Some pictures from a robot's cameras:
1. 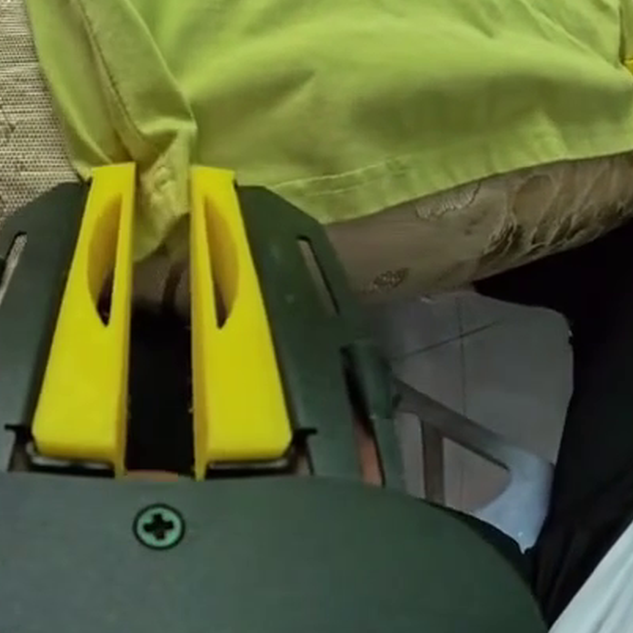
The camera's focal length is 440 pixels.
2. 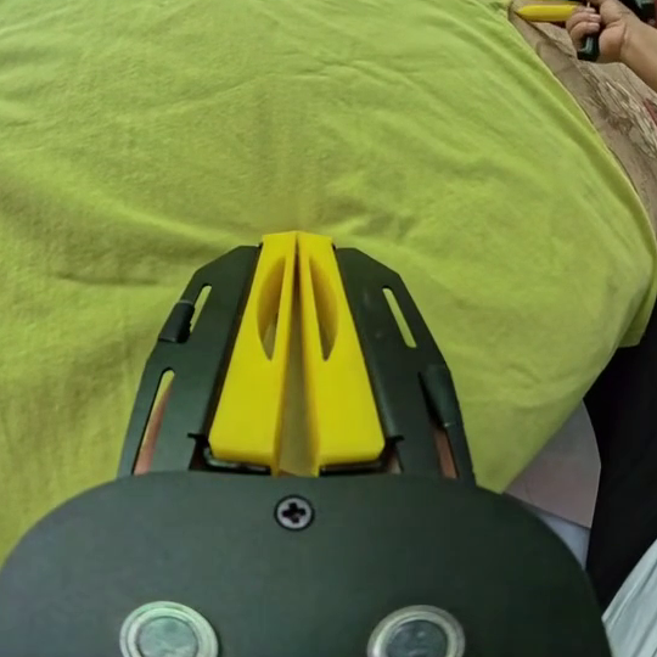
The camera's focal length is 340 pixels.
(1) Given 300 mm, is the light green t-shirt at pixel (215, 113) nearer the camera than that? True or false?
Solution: True.
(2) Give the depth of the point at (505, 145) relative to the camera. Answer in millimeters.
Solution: Approximately 288 mm.
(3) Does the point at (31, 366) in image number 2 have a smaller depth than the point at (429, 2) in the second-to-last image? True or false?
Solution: True.
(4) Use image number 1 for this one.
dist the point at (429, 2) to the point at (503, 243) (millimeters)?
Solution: Approximately 218 mm.
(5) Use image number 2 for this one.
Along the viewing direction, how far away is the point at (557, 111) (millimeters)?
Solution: Approximately 336 mm.
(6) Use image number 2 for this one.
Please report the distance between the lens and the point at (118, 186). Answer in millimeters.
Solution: Approximately 176 mm.
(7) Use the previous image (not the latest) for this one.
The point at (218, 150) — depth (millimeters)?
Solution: Approximately 224 mm.
